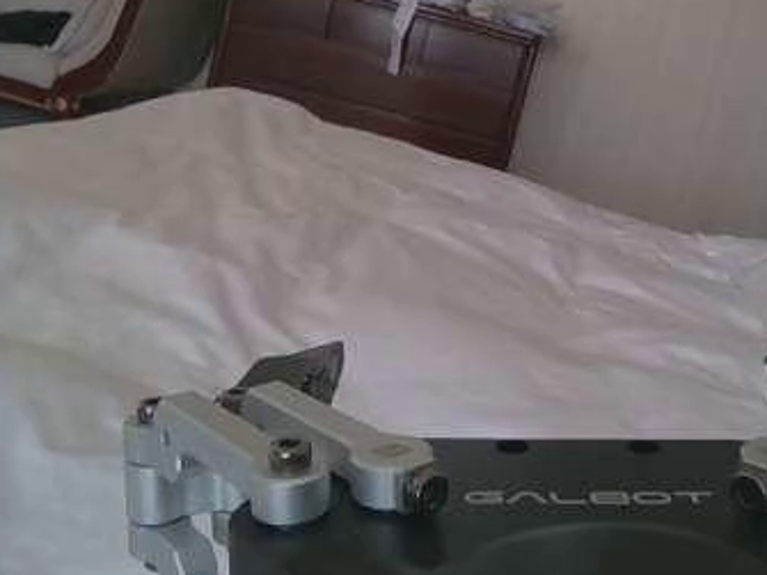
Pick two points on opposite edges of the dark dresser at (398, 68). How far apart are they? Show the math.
Real span ~ 114.0 cm
Edge pixels: (225, 22), (523, 102)
Span in the image = sqrt((523 - 225)**2 + (102 - 22)**2) = 309 px
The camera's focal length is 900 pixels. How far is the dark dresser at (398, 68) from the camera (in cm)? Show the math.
Depth = focal length * real span / span in the image = 900 * 114.0 / 309 = 332.0 cm
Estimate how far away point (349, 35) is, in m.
3.272
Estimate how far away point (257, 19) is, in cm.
329.0
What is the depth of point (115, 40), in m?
3.077
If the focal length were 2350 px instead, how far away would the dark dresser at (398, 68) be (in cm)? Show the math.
Depth = focal length * real span / span in the image = 2350 * 114.0 / 309 = 867.0 cm
